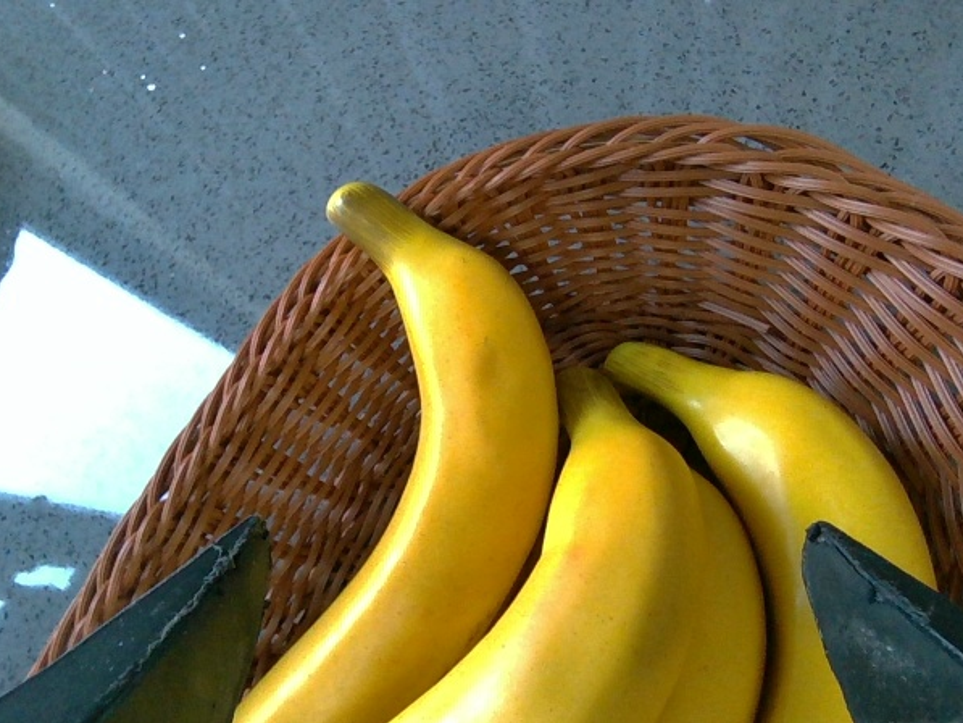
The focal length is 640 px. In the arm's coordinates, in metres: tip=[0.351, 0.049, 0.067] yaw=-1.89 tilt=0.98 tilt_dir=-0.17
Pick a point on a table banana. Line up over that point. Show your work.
Table banana: pixel (436, 580)
Where the gripper would land: (557, 578)
Error right in the image ≈ -0.031 m
Error up in the image ≈ 0.004 m
Image right, in the arm's axes = (cos(yaw), sin(yaw)) = (cos(-1.89), sin(-1.89)) = (-0.314, -0.949)
Image up, in the arm's axes = (-sin(yaw), cos(yaw)) = (0.949, -0.314)
Move = error right × image right + error up × image up = -0.031 × (-0.314, -0.949) + 0.004 × (0.949, -0.314) = (0.014, 0.028) m
New position = tip + move = (0.351, 0.049) + (0.014, 0.028) = (0.365, 0.077) m
Distance to move = √(0.014² + 0.028²) = 0.031 m
Lined up to begin with (within 0.02 m)? 0.031 ≥ 0.02, so no
